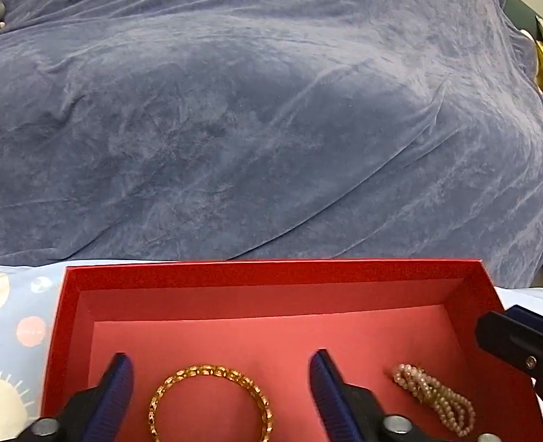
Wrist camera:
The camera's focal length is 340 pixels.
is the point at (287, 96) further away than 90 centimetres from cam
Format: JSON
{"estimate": false}

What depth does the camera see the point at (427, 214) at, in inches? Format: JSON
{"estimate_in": 26.9}

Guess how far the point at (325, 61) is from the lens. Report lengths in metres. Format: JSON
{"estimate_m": 0.568}

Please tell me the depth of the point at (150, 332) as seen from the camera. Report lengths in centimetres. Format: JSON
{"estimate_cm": 16.5}

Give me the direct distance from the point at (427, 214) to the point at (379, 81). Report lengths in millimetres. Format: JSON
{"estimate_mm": 295}

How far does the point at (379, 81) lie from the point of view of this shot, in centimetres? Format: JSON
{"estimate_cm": 58.2}

